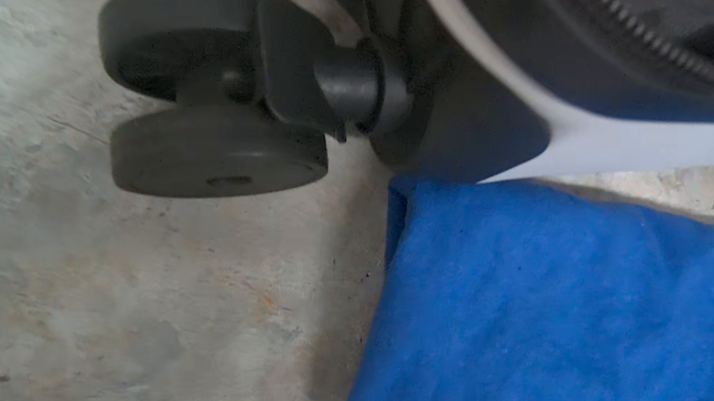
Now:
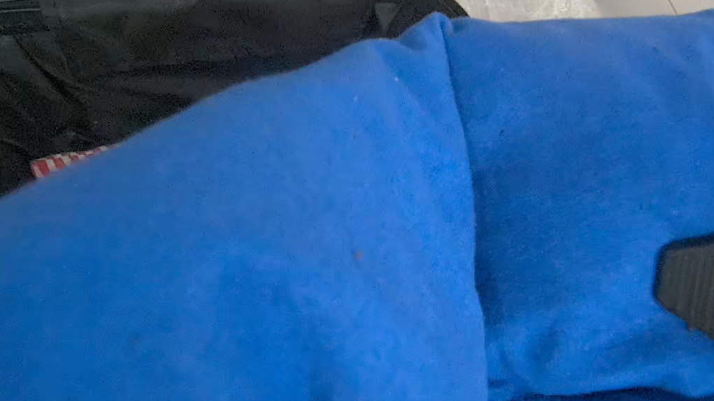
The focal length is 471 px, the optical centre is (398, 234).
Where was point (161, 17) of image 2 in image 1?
out of view
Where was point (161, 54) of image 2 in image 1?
out of view
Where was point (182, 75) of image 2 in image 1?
out of view
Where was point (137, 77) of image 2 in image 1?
out of view
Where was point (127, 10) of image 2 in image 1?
out of view
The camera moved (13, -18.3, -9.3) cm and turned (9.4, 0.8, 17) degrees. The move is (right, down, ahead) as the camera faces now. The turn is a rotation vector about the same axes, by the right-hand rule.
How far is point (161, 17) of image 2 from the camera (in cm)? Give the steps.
In image 1: out of view, so can't triangulate
Depth by eye ≈ 30.8 cm
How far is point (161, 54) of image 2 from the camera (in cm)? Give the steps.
In image 1: out of view, so can't triangulate
Depth by eye ≈ 32.6 cm
